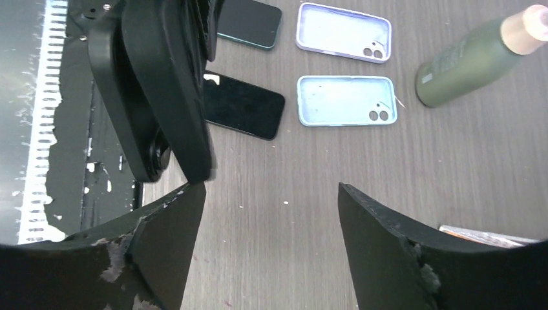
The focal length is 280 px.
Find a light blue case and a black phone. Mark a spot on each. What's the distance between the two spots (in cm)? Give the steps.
Light blue case: at (341, 100), depth ≈ 42.2 cm
Black phone: at (242, 106), depth ≈ 39.4 cm
Gap across the image ≈ 14.7 cm
Depth gap = 42.2 - 39.4 = 2.8 cm
Total distance = √(gap across the image² + depth gap²) = √(14.7² + 2.8²) = 15.0 cm
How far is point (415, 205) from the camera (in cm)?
41.9
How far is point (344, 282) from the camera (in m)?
0.387
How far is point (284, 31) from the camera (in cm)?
42.7
